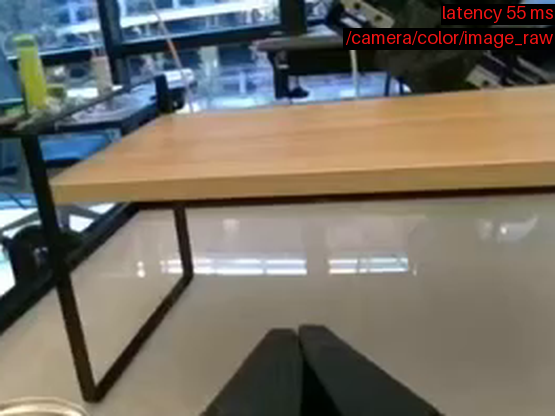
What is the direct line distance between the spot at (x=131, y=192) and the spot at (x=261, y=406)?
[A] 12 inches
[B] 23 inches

A

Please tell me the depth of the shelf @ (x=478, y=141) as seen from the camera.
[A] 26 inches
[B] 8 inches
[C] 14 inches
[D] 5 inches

C

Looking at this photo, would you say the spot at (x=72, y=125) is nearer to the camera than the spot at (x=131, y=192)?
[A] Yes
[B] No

B

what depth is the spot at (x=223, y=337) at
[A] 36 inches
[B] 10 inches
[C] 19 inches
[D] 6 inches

C

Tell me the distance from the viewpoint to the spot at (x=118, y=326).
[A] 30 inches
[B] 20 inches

B

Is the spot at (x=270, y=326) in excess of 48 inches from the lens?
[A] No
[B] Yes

A

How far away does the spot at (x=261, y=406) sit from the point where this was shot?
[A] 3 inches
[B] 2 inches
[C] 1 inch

A

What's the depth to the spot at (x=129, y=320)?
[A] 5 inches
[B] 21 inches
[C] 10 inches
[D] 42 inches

B

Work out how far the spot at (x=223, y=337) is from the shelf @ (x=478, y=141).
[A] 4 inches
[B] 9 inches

B

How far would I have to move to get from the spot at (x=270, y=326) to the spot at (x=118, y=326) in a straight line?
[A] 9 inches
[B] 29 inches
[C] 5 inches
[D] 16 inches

C

